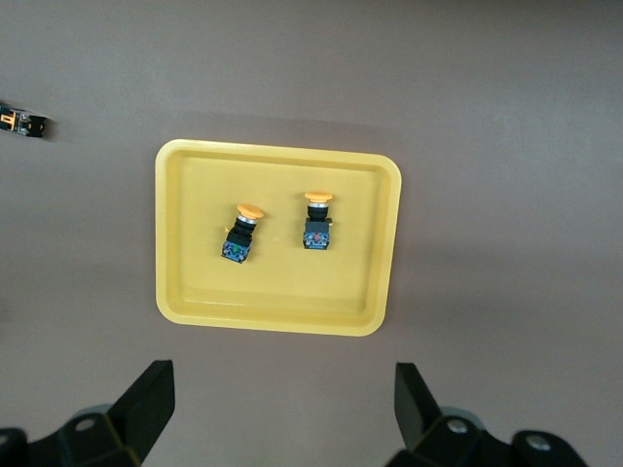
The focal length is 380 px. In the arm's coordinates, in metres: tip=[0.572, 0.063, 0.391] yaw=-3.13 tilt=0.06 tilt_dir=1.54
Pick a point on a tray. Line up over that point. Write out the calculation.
Tray: pixel (290, 287)
Going straight down, the gripper lands at: (304, 230)
Error right in the image ≈ -0.023 m
Error up in the image ≈ -0.091 m
Image right, in the arm's axes = (cos(yaw), sin(yaw)) = (cos(-3.13), sin(-3.13)) = (-1.000, -0.012)
Image up, in the arm's axes = (-sin(yaw), cos(yaw)) = (0.012, -1.000)
Move = error right × image right + error up × image up = -0.023 × (-1.000, -0.012) + (-0.091) × (0.012, -1.000) = (0.022, 0.091) m
New position = tip + move = (0.572, 0.063) + (0.022, 0.091) = (0.594, 0.154) m
Distance to move = √(0.022² + 0.091²) = 0.094 m
Already lined up (within 0.02 m)? 0.094 ≥ 0.02, so no
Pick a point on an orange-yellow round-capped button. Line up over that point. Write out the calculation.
Orange-yellow round-capped button: pixel (249, 211)
Going straight down, the gripper lands at: (304, 230)
Error right in the image ≈ -0.078 m
Error up in the image ≈ 0.029 m
Image right, in the arm's axes = (cos(yaw), sin(yaw)) = (cos(-3.13), sin(-3.13)) = (-1.000, -0.012)
Image up, in the arm's axes = (-sin(yaw), cos(yaw)) = (0.012, -1.000)
Move = error right × image right + error up × image up = -0.078 × (-1.000, -0.012) + 0.029 × (0.012, -1.000) = (0.078, -0.028) m
New position = tip + move = (0.572, 0.063) + (0.078, -0.028) = (0.650, 0.035) m
Distance to move = √(0.078² + (-0.028)²) = 0.083 m
Already lined up (within 0.02 m)? 0.083 ≥ 0.02, so no
